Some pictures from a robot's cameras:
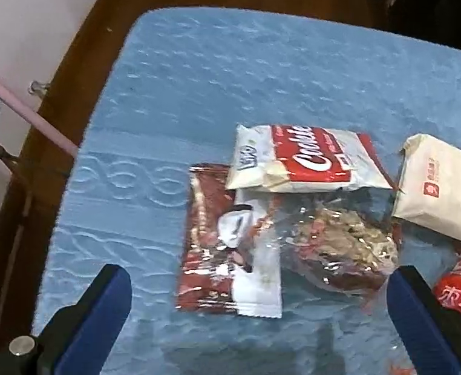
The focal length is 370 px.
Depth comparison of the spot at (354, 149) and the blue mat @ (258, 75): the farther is the blue mat @ (258, 75).
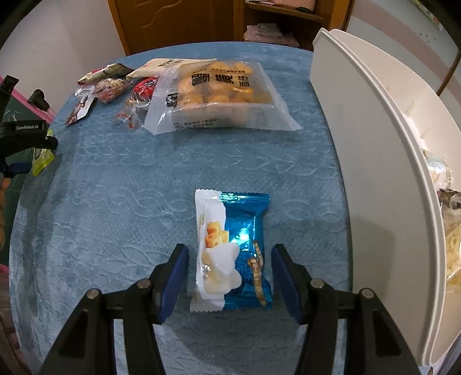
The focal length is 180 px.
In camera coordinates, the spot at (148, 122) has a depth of 13.0 cm.
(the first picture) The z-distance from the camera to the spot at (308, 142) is 19.2 cm.
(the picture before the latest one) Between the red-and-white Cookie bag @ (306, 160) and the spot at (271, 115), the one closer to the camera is the red-and-white Cookie bag @ (306, 160).
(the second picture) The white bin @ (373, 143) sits 8.9 cm from the camera.
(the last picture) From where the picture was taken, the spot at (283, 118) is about 14.1 cm away.
